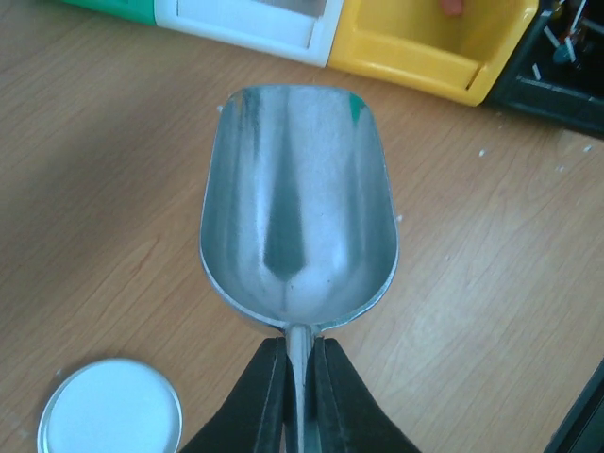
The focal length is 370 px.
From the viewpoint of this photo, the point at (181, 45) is 28.1 centimeters away.
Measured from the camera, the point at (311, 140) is 13.2 centimeters away.
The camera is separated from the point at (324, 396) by 6.4 centimeters.
